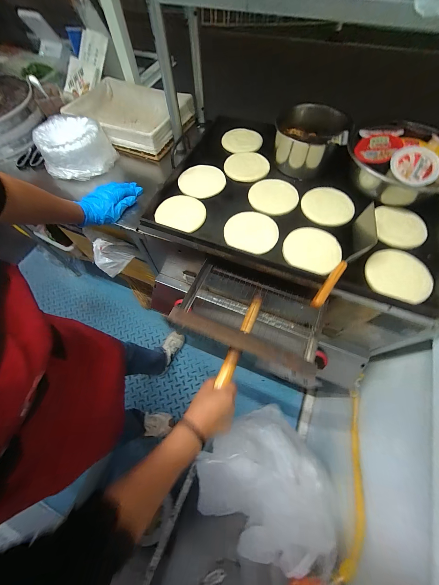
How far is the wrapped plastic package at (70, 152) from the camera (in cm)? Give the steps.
Opposite edges: (36, 148), (114, 148)
Real size ~ 23.6 cm
Size in pixels = 114 - 36 = 78 px
Focal length ~ 220 px
Distance = focal length * real size / size in pixels = 220 * 23.6 / 78 = 66.6 cm
